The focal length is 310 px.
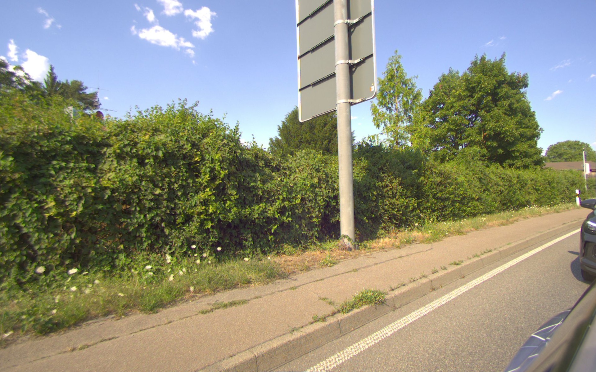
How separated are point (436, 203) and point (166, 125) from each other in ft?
27.3

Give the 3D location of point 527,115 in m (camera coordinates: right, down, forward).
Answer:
(18.01, -5.00, 23.77)

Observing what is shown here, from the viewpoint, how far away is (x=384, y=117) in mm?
17550

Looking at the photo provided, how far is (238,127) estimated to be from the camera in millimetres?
6636

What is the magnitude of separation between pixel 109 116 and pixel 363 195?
18.2 ft

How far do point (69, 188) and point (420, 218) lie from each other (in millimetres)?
8058

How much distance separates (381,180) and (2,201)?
7.39 metres

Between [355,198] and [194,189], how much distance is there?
148 inches

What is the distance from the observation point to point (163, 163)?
4.74 metres

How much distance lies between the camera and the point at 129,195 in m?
4.38

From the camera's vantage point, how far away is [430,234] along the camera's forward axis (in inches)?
306

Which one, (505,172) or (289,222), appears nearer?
(289,222)

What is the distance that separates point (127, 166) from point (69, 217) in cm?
93

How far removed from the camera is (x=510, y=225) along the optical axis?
10043 millimetres

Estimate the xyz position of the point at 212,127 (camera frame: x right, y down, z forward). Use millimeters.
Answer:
(-1473, -961, 5583)

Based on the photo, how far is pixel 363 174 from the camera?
7.85m

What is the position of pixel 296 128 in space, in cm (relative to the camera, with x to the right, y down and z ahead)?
(17, -313, 1841)

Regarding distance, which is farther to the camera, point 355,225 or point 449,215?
point 449,215

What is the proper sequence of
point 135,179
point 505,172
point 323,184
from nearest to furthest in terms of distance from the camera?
1. point 135,179
2. point 323,184
3. point 505,172

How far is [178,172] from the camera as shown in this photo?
489cm

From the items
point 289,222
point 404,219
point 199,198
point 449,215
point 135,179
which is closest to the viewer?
point 135,179

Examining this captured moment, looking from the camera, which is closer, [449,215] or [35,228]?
[35,228]

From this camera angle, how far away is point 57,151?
13.4ft
